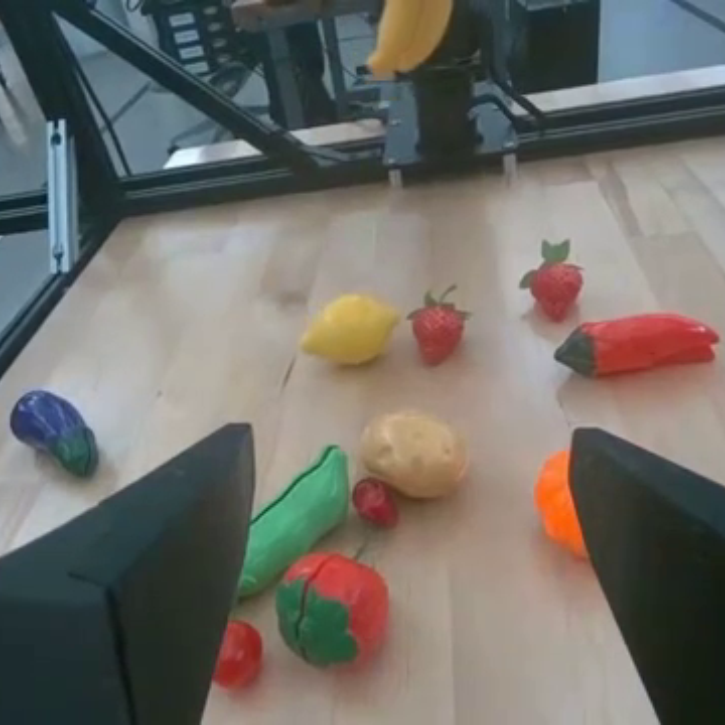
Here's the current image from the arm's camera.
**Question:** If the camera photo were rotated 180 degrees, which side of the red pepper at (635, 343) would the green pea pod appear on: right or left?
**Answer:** right

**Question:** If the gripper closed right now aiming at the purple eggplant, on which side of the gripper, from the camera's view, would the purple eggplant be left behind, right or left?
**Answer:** left

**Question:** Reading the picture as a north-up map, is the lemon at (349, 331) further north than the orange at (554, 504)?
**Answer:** yes

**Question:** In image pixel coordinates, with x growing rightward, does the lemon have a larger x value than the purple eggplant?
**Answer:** yes

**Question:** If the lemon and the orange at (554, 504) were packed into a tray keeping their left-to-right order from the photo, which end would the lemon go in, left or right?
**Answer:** left

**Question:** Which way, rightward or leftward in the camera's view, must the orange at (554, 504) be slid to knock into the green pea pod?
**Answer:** leftward

